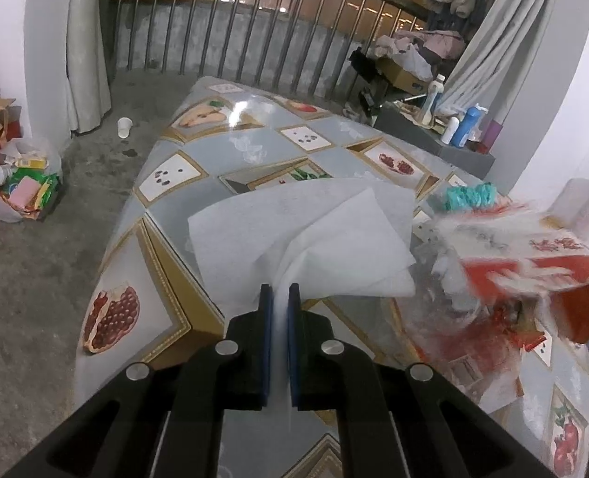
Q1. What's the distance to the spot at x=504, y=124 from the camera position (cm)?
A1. Roughly 111.5 centimetres from the viewpoint.

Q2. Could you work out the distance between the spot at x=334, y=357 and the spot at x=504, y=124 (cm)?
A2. I get 163.8 centimetres.

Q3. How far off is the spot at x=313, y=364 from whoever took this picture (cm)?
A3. Looks like 7.2 centimetres.

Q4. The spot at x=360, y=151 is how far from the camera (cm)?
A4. 40.0 centimetres, roughly.

